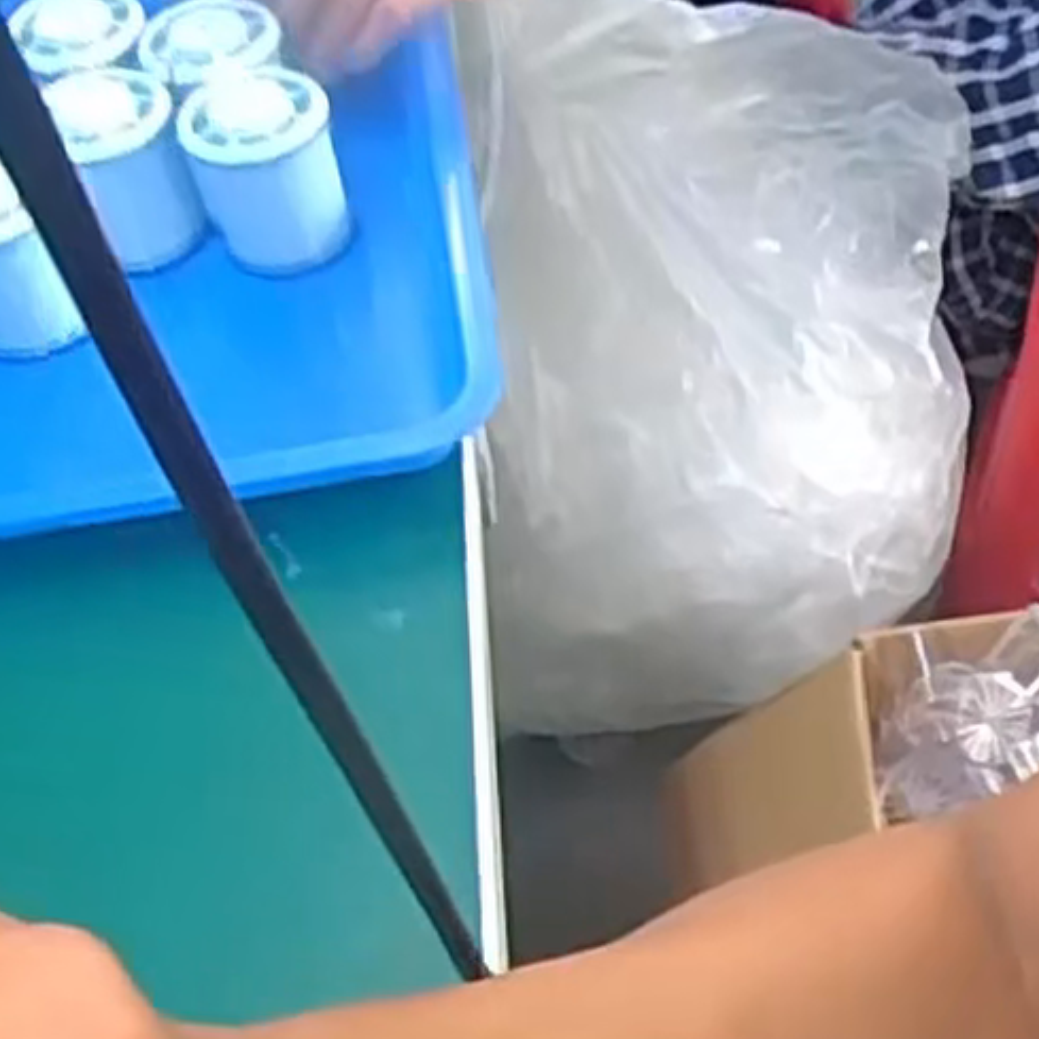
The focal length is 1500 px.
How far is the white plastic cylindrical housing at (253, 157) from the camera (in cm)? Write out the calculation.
Edges: (243, 65), (283, 277)
Physical size ≈ 8.3 cm
Size in pixels = √((283 - 243)² + (277 - 65)²) = 216 px
Depth = focal length × physical size / size in pixels = 1500 × 8.3 / 216 = 57.6 cm
